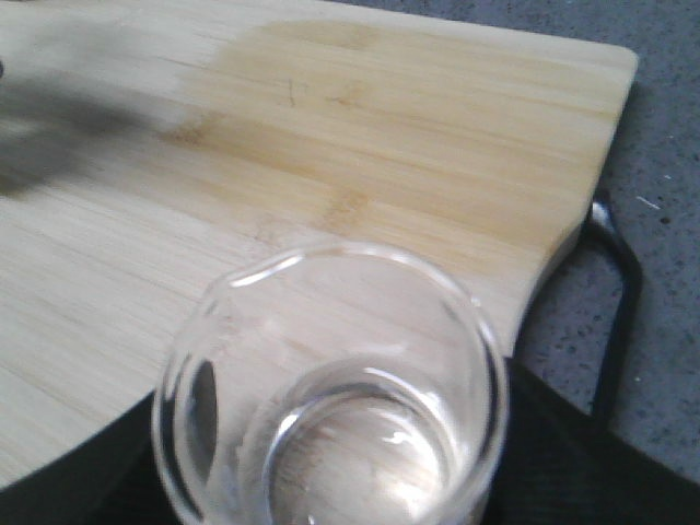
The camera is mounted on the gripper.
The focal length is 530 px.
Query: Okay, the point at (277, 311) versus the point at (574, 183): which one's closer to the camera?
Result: The point at (277, 311).
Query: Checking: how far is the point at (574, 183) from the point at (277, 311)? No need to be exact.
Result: 11 cm.
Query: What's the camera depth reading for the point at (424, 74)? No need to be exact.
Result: 22 cm.
